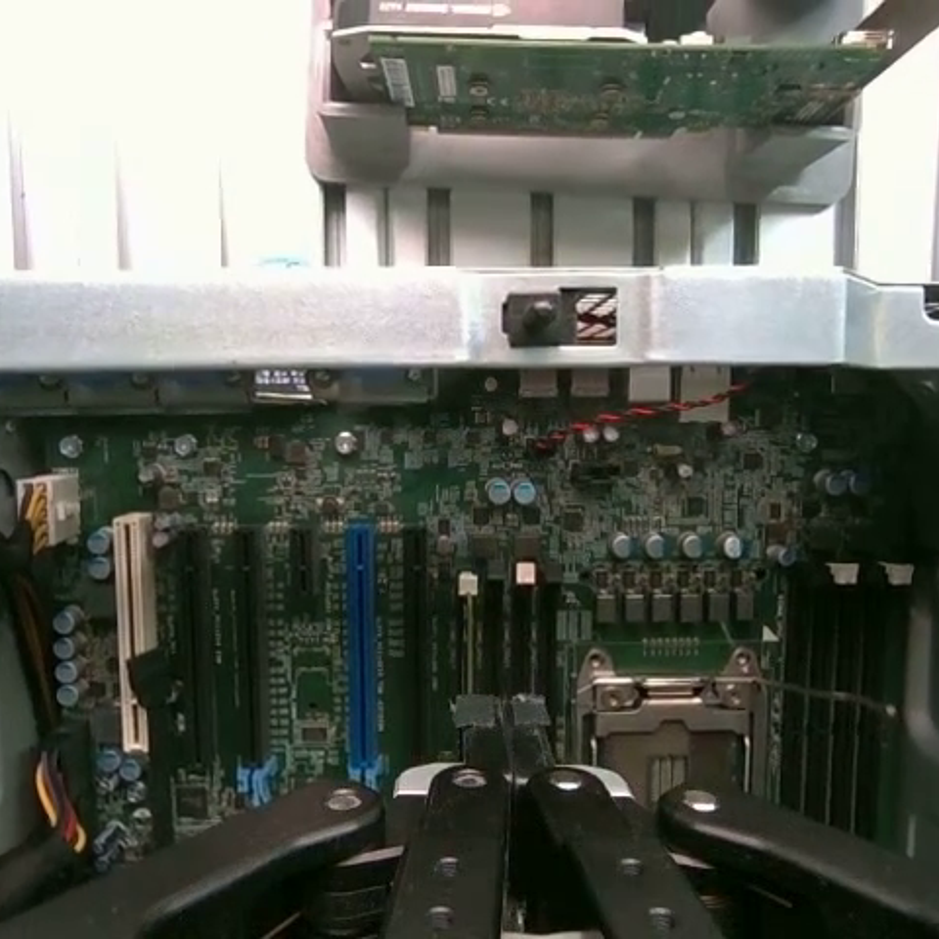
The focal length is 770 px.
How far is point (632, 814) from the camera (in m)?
0.096
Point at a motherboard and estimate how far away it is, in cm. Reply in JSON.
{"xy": [335, 568], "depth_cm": 28.7}
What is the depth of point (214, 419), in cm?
28.2
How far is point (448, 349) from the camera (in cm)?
13.4
